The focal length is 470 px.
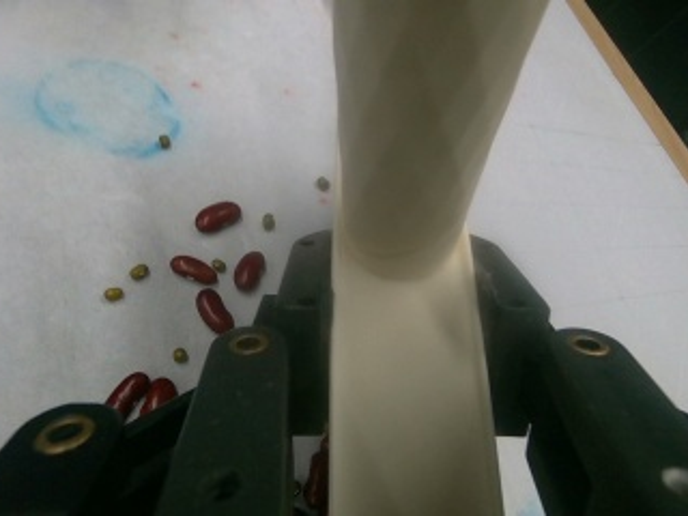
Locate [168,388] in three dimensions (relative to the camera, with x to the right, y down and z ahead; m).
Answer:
(-0.049, 0.037, 0.133)

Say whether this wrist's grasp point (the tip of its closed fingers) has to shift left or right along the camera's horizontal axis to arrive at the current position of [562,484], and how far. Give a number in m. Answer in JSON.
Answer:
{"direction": "right", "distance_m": 0.020}

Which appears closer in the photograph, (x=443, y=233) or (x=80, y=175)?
(x=443, y=233)

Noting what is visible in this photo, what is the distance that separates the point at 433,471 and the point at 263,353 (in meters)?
0.031

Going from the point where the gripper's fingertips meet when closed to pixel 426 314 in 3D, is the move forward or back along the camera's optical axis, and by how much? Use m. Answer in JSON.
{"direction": "back", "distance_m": 0.026}

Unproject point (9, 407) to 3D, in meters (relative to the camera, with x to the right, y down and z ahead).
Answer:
(-0.084, 0.037, 0.118)

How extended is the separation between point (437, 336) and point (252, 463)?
0.043 metres

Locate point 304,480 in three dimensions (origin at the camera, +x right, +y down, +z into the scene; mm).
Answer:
(-11, 60, 127)

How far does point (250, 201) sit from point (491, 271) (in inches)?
4.38

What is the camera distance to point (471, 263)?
0.094 m

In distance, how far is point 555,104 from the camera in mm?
323

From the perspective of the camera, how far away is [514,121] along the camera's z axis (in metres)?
0.288

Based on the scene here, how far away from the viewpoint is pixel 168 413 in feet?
0.226

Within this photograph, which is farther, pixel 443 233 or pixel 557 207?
pixel 557 207

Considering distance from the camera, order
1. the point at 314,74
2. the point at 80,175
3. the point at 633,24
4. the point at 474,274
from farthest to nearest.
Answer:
1. the point at 633,24
2. the point at 314,74
3. the point at 80,175
4. the point at 474,274

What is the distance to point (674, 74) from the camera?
123.5cm

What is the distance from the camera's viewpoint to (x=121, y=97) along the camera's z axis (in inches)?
7.00

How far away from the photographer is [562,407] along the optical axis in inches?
2.52

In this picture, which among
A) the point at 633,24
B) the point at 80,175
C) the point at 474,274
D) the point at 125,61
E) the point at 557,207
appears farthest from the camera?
the point at 633,24

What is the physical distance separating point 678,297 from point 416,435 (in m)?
0.268

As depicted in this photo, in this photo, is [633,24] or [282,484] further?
[633,24]

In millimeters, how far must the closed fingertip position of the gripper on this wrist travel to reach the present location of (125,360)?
79

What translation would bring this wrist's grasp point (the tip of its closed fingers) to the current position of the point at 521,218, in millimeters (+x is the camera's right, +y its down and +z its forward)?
(82, -27, 130)

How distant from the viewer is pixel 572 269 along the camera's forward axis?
23.9 cm

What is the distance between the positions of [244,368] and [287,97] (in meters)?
0.173

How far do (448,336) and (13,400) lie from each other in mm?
110

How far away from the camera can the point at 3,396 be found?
11.8 centimetres
